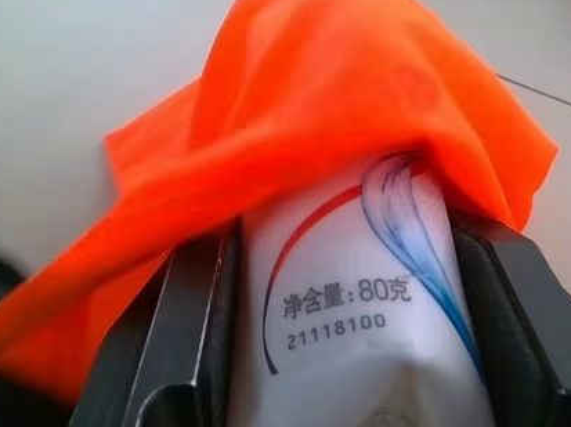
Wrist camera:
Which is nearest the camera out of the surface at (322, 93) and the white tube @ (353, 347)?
the white tube @ (353, 347)
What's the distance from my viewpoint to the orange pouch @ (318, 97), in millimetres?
roughly 80 millimetres
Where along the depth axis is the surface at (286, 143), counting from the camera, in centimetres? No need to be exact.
roughly 8 centimetres
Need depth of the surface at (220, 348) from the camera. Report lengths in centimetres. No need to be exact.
roughly 7 centimetres
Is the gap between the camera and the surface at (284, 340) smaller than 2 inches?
no
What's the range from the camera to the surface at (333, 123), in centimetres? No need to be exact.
roughly 8 centimetres
